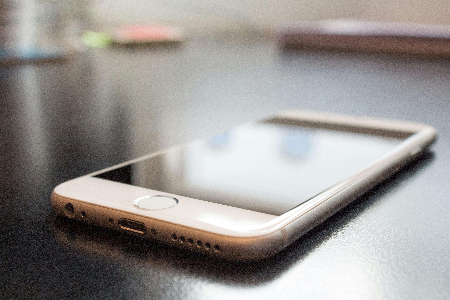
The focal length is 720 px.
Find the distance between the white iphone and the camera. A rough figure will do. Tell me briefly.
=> Roughly 214 mm from the viewpoint.
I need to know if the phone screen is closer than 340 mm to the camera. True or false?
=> True.
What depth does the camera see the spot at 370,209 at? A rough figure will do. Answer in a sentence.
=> It's roughly 202 mm from the lens.
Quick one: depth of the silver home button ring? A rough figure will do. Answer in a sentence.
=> It's roughly 189 mm from the lens.
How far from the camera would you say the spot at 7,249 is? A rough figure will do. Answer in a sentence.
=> Its depth is about 179 mm.
